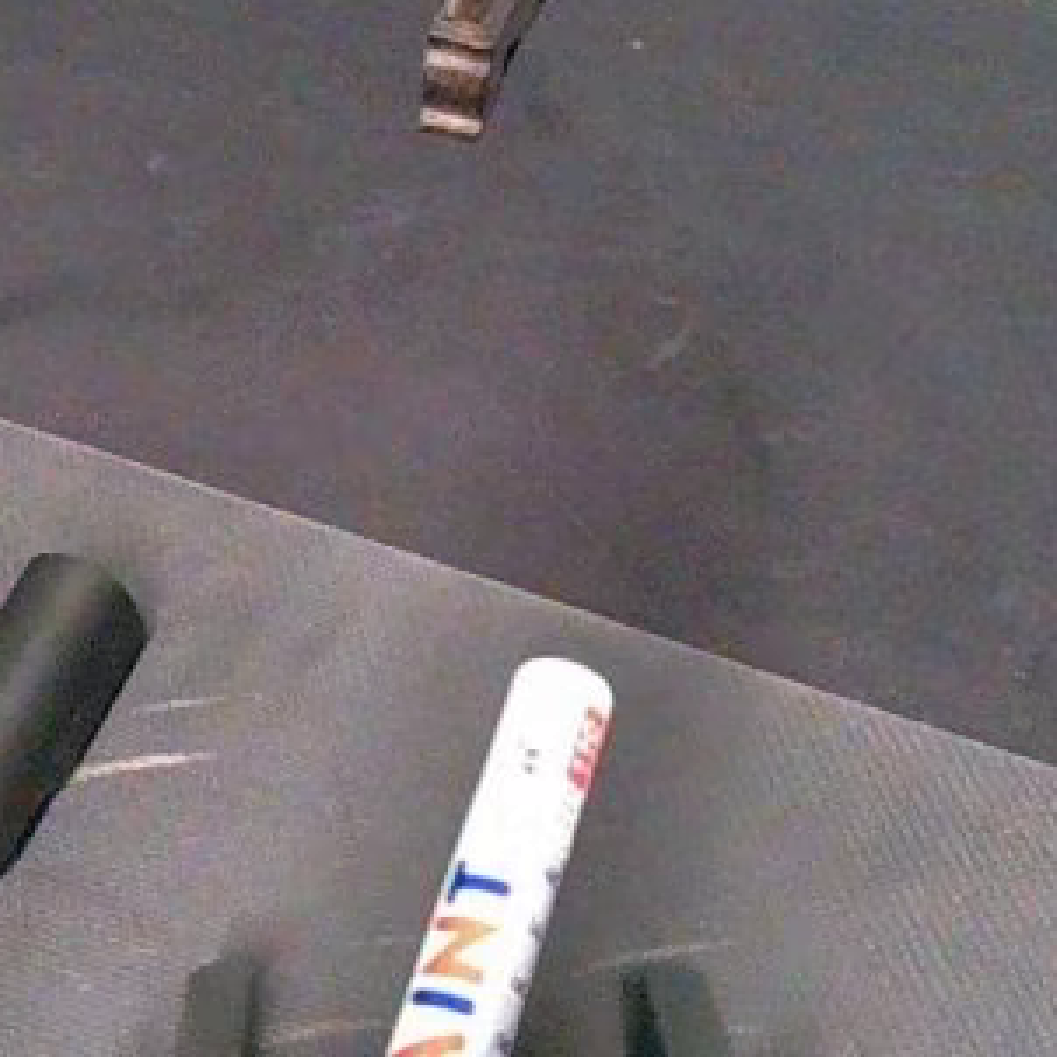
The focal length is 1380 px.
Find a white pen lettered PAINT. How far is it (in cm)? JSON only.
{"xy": [446, 1020], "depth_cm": 17.1}
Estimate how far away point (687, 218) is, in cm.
27.8
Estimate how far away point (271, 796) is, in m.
0.20
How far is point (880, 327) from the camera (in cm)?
26.1
